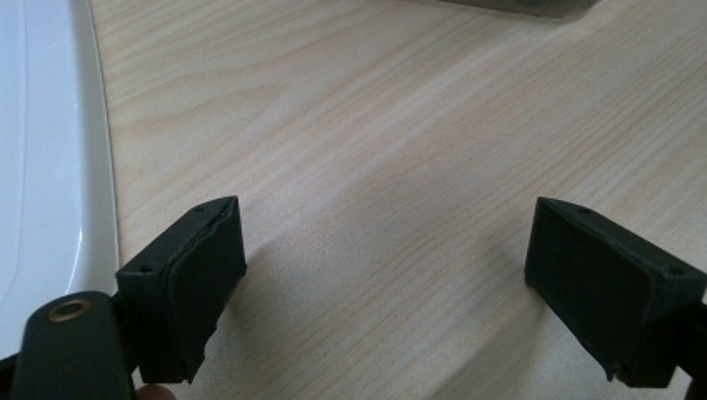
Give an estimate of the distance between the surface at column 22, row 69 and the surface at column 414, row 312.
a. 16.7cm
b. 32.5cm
a
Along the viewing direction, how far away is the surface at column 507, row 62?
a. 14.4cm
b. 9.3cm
a
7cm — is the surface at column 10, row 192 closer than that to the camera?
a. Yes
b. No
b
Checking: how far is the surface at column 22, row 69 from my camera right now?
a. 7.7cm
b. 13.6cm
b
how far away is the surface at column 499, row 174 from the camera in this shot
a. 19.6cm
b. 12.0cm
b
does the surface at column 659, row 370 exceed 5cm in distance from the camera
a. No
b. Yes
b
